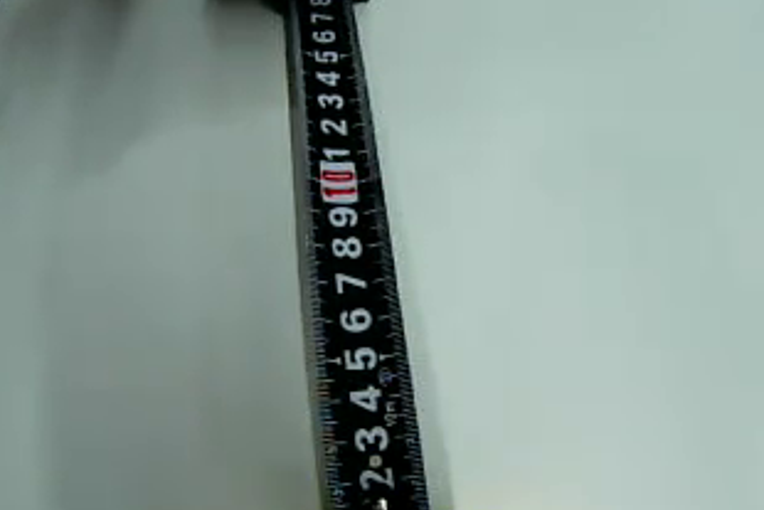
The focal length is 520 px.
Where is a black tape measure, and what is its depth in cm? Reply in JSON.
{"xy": [365, 412], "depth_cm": 11.5}
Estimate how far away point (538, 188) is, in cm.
15.1
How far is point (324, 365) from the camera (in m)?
0.119
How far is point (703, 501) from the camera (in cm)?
12.0
